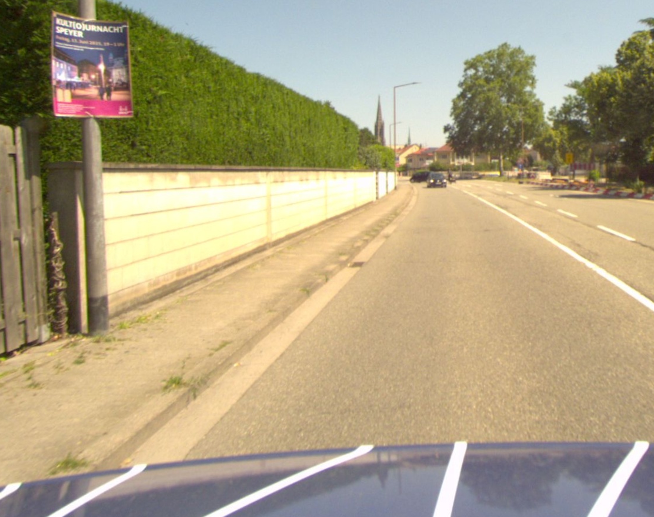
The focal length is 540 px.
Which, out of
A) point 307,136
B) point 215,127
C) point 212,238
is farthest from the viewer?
point 307,136

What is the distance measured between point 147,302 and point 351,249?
17.2 ft

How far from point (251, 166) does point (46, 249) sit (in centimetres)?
700

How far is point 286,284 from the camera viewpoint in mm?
8252

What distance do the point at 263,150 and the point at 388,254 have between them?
12.5 feet

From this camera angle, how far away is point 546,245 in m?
9.97

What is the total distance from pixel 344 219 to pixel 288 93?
5001 millimetres

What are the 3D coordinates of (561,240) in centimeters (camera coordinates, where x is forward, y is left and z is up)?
(1025, -481, 29)

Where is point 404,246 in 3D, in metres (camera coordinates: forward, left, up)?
(12.02, -1.81, 0.25)

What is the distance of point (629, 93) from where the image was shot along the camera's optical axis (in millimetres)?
24632

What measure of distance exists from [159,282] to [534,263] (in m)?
5.29

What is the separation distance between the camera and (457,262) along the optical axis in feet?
28.9

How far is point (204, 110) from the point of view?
9841 mm

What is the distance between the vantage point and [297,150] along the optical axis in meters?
15.0

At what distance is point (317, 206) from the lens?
47.8 feet

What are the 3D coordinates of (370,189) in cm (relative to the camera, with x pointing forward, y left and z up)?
(2391, -209, 307)

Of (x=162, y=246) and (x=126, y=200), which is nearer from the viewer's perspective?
(x=126, y=200)

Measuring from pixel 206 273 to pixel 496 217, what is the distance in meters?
10.3

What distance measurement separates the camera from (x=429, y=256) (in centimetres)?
1052

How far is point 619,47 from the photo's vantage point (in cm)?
3377

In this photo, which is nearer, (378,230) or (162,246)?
(162,246)

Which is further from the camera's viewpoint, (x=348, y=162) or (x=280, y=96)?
(x=348, y=162)

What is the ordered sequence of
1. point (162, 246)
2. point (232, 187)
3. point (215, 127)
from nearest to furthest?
1. point (162, 246)
2. point (232, 187)
3. point (215, 127)
